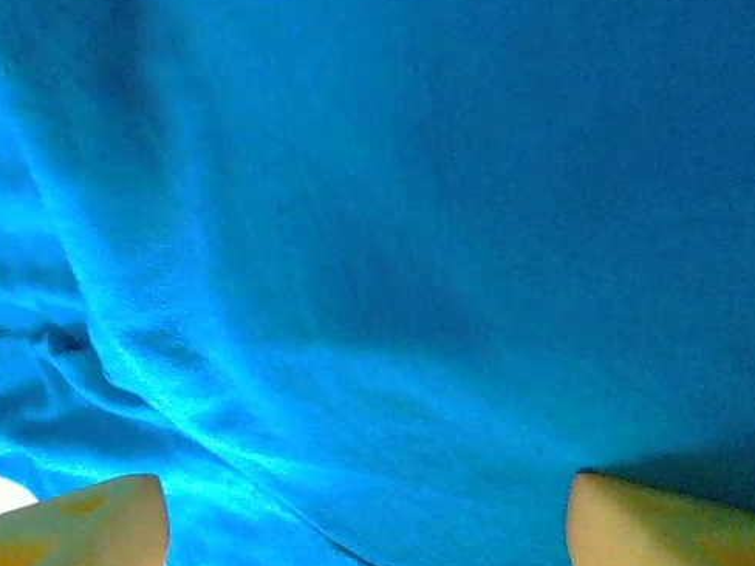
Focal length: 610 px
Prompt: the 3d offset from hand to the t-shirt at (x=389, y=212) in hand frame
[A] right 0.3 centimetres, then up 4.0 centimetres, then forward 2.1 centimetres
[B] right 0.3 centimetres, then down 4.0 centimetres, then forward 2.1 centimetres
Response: [A] right 0.3 centimetres, then up 4.0 centimetres, then forward 2.1 centimetres

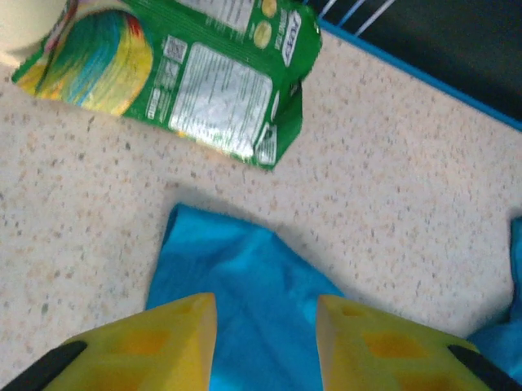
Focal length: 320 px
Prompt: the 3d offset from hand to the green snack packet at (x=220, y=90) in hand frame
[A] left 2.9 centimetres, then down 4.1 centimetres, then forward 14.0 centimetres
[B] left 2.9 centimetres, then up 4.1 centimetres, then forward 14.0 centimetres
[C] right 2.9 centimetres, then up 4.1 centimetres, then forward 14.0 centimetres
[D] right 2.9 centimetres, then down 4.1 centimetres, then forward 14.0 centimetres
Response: [B] left 2.9 centimetres, then up 4.1 centimetres, then forward 14.0 centimetres

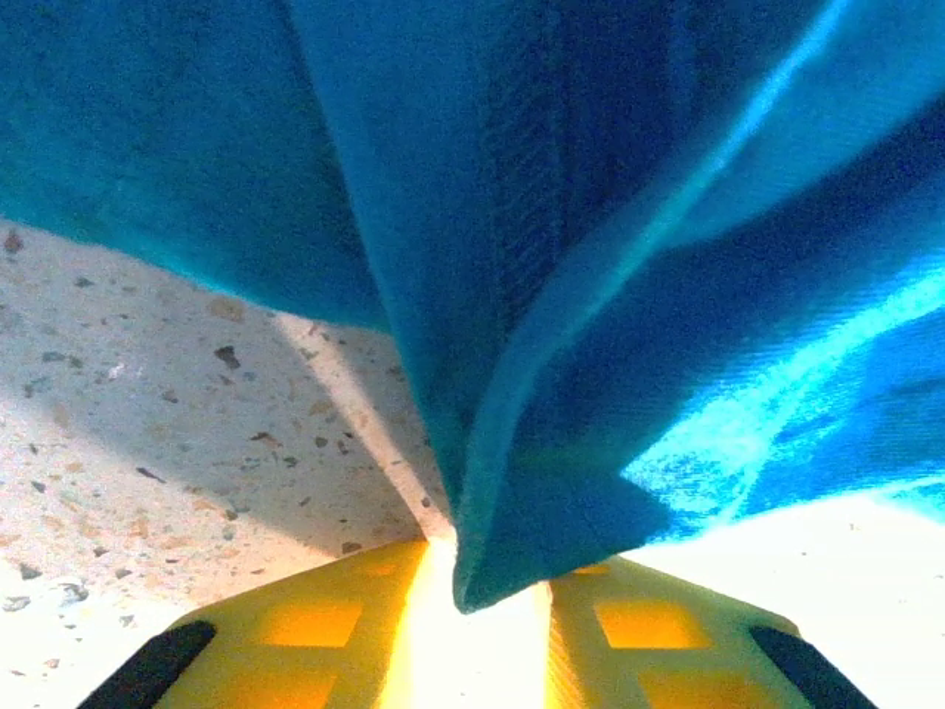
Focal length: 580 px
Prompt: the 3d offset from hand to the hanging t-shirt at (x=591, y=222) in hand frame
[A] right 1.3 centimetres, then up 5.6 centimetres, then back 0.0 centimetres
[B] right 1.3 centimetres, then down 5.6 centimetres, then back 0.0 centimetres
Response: [A] right 1.3 centimetres, then up 5.6 centimetres, then back 0.0 centimetres

